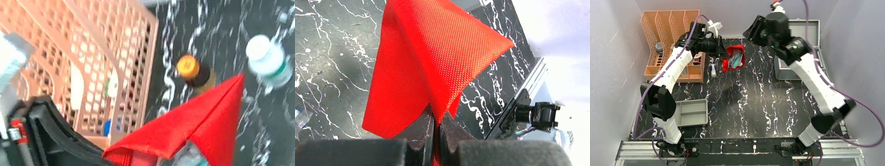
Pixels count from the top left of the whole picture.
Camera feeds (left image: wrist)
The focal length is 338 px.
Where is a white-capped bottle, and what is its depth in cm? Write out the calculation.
Location: (267, 58)
Edge pixels: (254, 74), (282, 47)
Span in pixels = sqrt((282 - 254)^2 + (74 - 47)^2) = 39 px
Actual span: about 5.0 cm
Distance from the camera = focal length * actual span / span in pixels = 338 * 5.0 / 39 = 43.3 cm
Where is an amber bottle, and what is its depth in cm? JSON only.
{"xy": [190, 68], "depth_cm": 48.4}
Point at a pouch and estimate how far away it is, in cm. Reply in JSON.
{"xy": [201, 118], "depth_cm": 28.6}
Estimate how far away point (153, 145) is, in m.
0.27
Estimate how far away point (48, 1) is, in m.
0.55
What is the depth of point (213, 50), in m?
0.58
